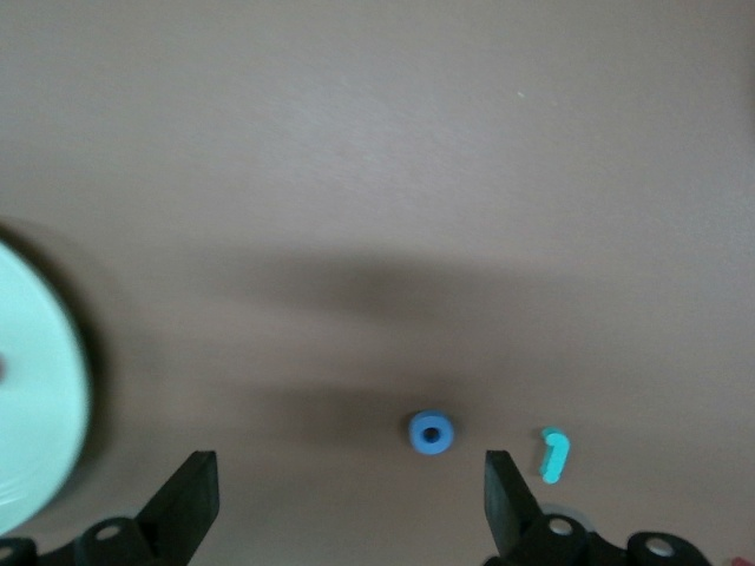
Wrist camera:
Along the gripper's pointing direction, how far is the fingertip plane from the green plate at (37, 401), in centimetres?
9.3 cm
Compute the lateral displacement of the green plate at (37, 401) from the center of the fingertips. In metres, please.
left: 0.186 m
